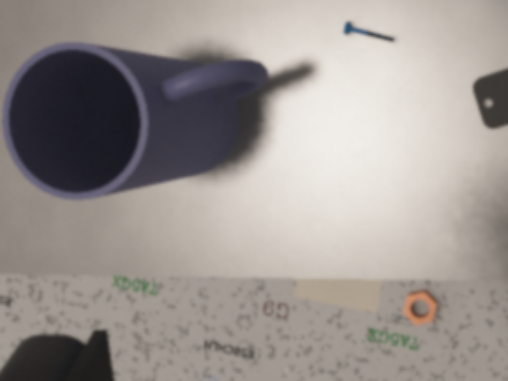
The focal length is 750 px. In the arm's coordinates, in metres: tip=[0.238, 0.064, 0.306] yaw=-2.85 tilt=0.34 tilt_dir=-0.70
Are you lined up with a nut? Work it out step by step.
Nut: at (420, 316)
Spot straight below the gripper: (461, 191)
Gap right in the picture ≈ -0.022 m
Gap up in the picture ≈ -0.066 m
Picture right, in the arm's axes = (cos(yaw), sin(yaw)) = (cos(-2.85), sin(-2.85)) = (-0.958, -0.287)
Picture up, in the arm's axes = (-sin(yaw), cos(yaw)) = (0.287, -0.958)
Move = gap right · picture right + gap up · picture up = -0.022 · (-0.958, -0.287) + (-0.066) · (0.287, -0.958) = (0.002, 0.070) m
Target = tip + move = (0.238, 0.064) + (0.002, 0.070) = (0.240, 0.134) m
Distance to move = √(0.002² + 0.070²) = 0.070 m
Lined up (within 0.02 m)? 0.070 ≥ 0.02, so no
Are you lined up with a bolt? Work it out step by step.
Bolt: at (366, 32)
Spot straight below the gripper: (461, 191)
Gap right in the picture ≈ -0.049 m
Gap up in the picture ≈ 0.085 m
Picture right, in the arm's axes = (cos(yaw), sin(yaw)) = (cos(-2.85), sin(-2.85)) = (-0.958, -0.287)
Picture up, in the arm's axes = (-sin(yaw), cos(yaw)) = (0.287, -0.958)
Move = gap right · picture right + gap up · picture up = -0.049 · (-0.958, -0.287) + 0.085 · (0.287, -0.958) = (0.071, -0.067) m
Target = tip + move = (0.238, 0.064) + (0.071, -0.067) = (0.309, -0.003) m
Distance to move = √(0.071² + (-0.067)²) = 0.098 m
Lined up (within 0.02 m)? 0.098 ≥ 0.02, so no
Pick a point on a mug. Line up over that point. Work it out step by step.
Mug: at (97, 117)
Spot straight below the gripper: (461, 191)
Gap right in the picture ≈ -0.184 m
Gap up in the picture ≈ 0.043 m
Picture right, in the arm's axes = (cos(yaw), sin(yaw)) = (cos(-2.85), sin(-2.85)) = (-0.958, -0.287)
Picture up, in the arm's axes = (-sin(yaw), cos(yaw)) = (0.287, -0.958)
Move = gap right · picture right + gap up · picture up = -0.184 · (-0.958, -0.287) + 0.043 · (0.287, -0.958) = (0.189, 0.012) m
Target = tip + move = (0.238, 0.064) + (0.189, 0.012) = (0.427, 0.076) m
Distance to move = √(0.189² + 0.012²) = 0.189 m
Lined up before moving (within 0.02 m)? 0.189 ≥ 0.02, so no
